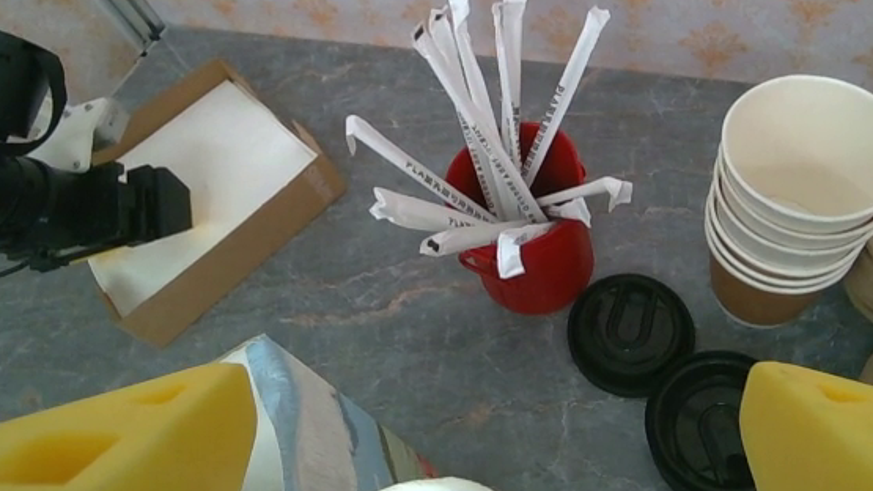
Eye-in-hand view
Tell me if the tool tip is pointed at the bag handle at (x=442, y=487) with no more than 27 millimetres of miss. no
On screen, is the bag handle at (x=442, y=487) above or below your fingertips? below
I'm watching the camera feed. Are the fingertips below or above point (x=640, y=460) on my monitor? above
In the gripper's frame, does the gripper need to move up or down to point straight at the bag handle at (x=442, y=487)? down
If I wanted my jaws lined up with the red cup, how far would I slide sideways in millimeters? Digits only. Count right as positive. 40
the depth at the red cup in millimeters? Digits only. 406
